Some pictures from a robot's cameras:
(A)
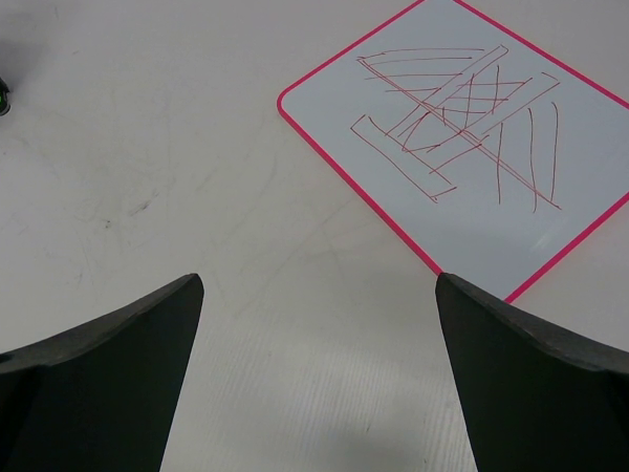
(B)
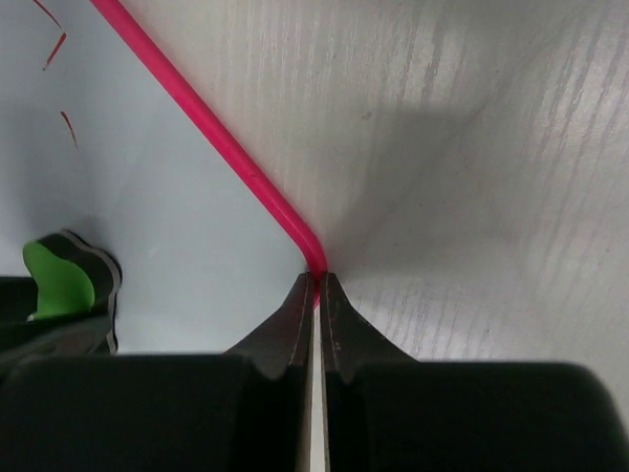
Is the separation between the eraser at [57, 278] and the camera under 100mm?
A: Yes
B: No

B

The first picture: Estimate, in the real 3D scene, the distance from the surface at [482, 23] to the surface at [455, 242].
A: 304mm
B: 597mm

A

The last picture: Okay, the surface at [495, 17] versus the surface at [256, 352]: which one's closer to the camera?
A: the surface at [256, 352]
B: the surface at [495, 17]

A

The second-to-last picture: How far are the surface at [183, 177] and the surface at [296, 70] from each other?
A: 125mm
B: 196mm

B

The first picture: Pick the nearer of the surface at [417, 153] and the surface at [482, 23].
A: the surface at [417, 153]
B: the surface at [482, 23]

A

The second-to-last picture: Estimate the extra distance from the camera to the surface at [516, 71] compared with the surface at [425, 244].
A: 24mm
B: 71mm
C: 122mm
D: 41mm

B

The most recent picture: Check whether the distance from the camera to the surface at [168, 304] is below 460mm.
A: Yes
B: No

A

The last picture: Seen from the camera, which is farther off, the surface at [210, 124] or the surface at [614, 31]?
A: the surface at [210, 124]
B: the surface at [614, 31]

A

